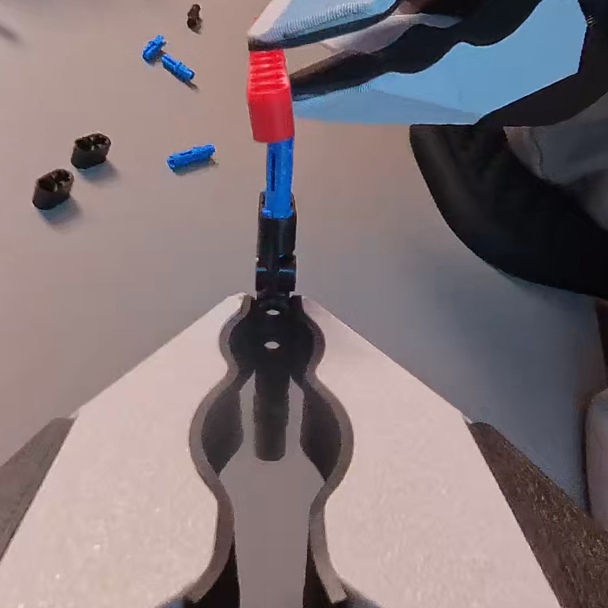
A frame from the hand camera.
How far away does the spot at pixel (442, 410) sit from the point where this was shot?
99 mm.
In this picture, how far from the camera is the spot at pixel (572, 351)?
326 mm.
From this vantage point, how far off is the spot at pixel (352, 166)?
331 mm.
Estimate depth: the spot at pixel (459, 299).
307 mm.
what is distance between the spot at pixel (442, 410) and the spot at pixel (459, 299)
215 mm.
